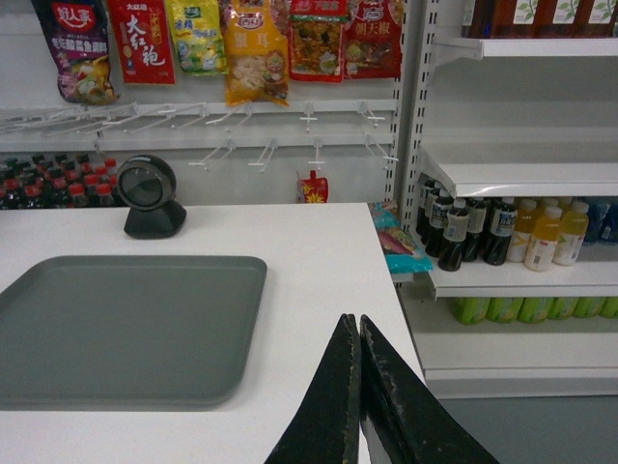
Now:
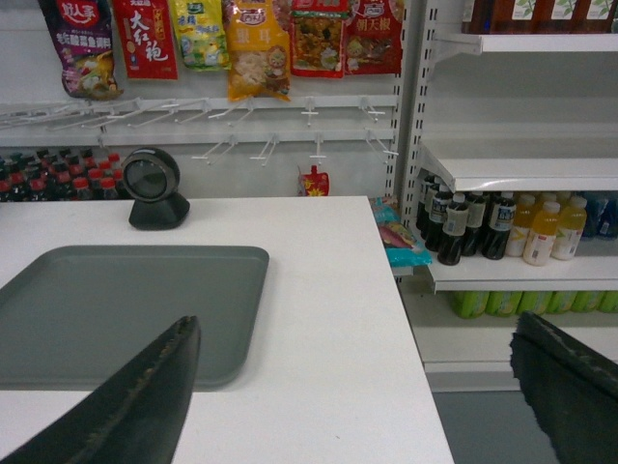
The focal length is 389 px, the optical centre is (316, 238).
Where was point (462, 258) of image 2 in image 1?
[462, 264]
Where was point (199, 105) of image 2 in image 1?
[196, 110]
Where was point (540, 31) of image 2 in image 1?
[541, 35]
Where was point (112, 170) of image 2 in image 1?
[108, 176]
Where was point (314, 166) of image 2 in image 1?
[313, 171]
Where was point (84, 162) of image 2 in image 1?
[80, 168]
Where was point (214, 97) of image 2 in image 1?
[212, 101]
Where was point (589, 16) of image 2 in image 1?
[591, 21]
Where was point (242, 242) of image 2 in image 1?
[240, 251]
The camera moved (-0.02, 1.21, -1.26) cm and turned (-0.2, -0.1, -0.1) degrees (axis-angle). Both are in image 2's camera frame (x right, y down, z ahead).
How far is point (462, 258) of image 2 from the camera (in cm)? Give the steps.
In image 1: (462, 264)
Lens distortion: small
Corrected for the turn = (462, 264) rotated by (0.2, 0.1, 0.1) degrees = (463, 263)
Shift in y = 263 - 258 = 5 px, too small to triangulate
Depth by eye ≈ 112.0 cm
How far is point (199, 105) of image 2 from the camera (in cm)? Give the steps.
In image 1: (196, 110)
Lens distortion: small
Corrected for the turn = (196, 110) rotated by (0.2, 0.1, 0.1) degrees = (197, 108)
Shift in y = 108 - 105 = 3 px, too small to triangulate
Depth by eye ≈ 110.8 cm
